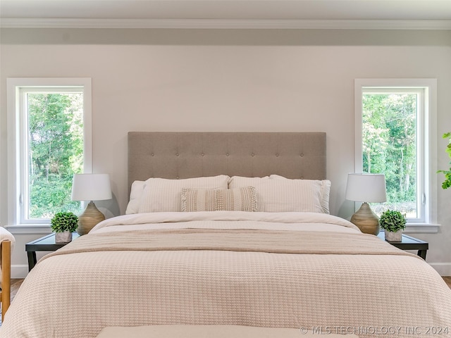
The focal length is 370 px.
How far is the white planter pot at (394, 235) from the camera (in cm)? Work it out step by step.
Endpoints: (384, 236), (402, 236)
Actual size ~ 15.0 cm
Size in the image = 402 - 384 = 18 px
Distance from the camera = focal length * actual size / size in the image = 370 * 15.0 / 18 = 308.3 cm
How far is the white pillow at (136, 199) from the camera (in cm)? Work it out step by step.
Endpoints: (139, 180), (131, 214)
Actual size ~ 31.0 cm
Size in the image = sqrt((139 - 131)**2 + (214 - 180)**2) = 35 px
Distance from the camera = focal length * actual size / size in the image = 370 * 31.0 / 35 = 327.7 cm
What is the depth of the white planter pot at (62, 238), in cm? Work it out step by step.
Endpoints: (54, 237), (72, 237)
Actual size ~ 14.7 cm
Size in the image = 72 - 54 = 18 px
Distance from the camera = focal length * actual size / size in the image = 370 * 14.7 / 18 = 302.2 cm
